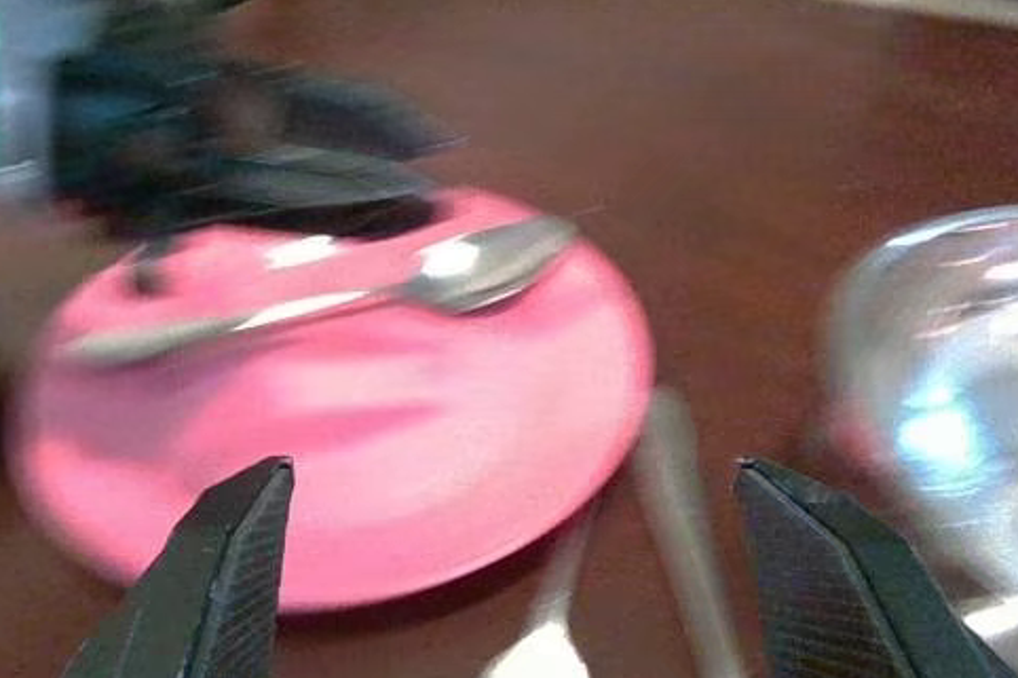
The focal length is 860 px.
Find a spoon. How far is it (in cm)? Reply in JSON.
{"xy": [478, 269], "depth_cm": 33.1}
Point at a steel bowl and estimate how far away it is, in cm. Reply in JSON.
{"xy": [962, 326], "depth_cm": 22.3}
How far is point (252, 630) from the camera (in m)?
0.085
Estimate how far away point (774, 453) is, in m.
0.263
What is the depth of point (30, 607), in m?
0.235
